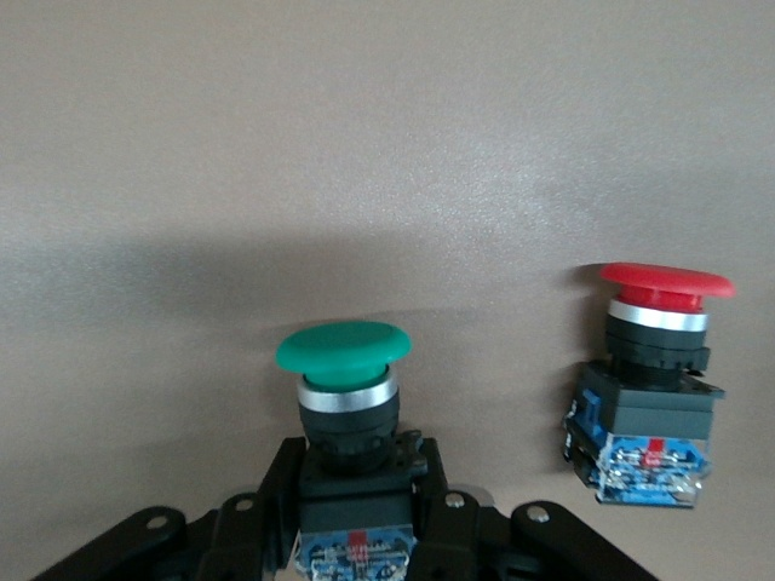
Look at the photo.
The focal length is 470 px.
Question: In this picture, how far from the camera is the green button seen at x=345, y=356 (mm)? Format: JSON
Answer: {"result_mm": 124}

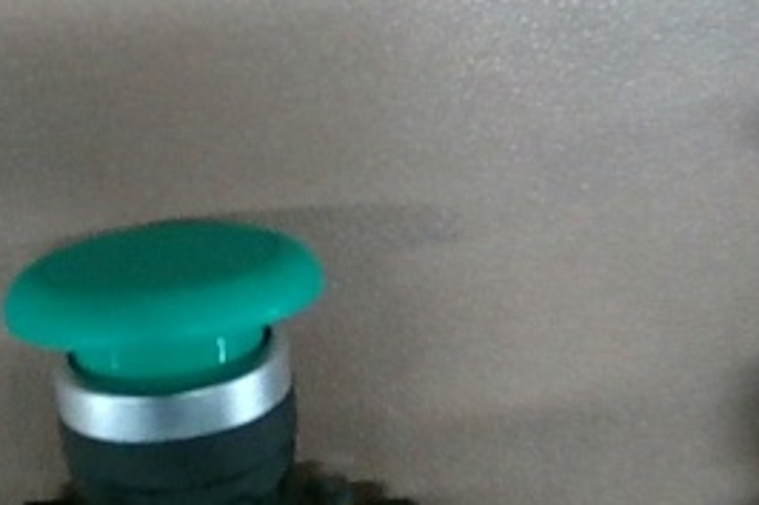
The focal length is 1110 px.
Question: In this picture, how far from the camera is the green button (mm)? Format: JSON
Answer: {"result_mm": 124}

